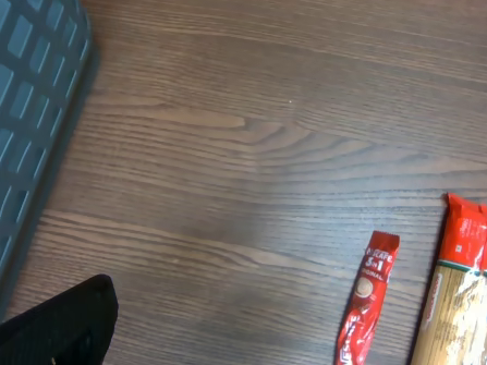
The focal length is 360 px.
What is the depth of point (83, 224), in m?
0.325
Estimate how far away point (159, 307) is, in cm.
31.4
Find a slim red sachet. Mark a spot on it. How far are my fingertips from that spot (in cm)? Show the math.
Where the fingertips would meet: at (294, 295), depth ~ 9.5 cm
Slim red sachet: at (355, 337), depth ~ 30.6 cm
Forward = object depth - fingertip depth = 30.6 - 9.5 = 21.1 cm
Right of the fingertips ~ 5.1 cm
Down from the fingertips ~ 11.1 cm
Total distance = sqrt(forward**2 + right**2 + down**2) = sqrt(21.1**2 + 5.1**2 + 11.1**2) = 24.4 cm
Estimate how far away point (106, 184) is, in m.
0.335
